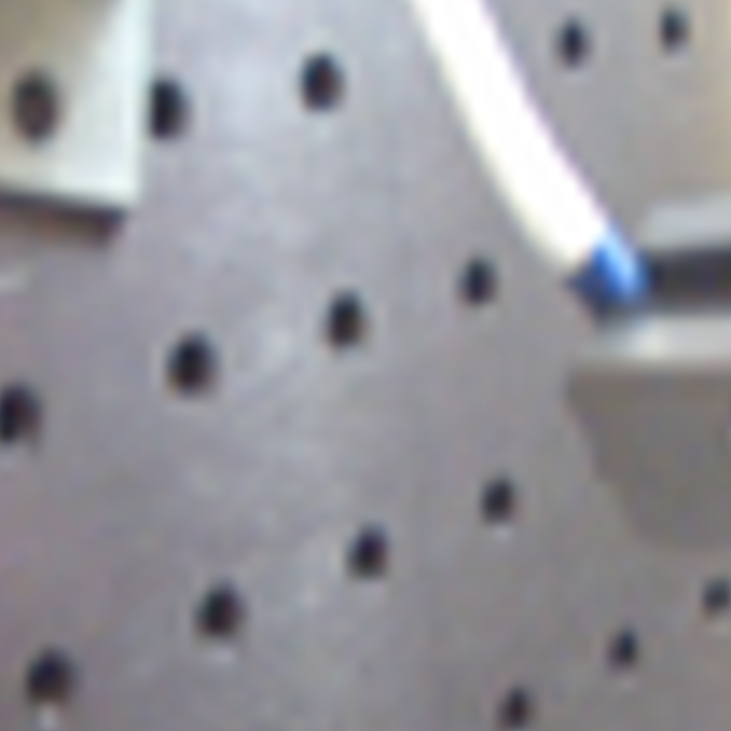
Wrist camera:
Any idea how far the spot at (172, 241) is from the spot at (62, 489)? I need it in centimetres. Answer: 2.7 centimetres.
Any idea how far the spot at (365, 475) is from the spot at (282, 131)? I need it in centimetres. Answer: 3.7 centimetres.
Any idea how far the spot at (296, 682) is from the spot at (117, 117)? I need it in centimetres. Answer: 6.0 centimetres.
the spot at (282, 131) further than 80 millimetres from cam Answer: Yes.
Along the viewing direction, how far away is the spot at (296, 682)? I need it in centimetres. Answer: 18.8 centimetres.
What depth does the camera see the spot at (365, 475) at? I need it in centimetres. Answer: 19.5 centimetres.
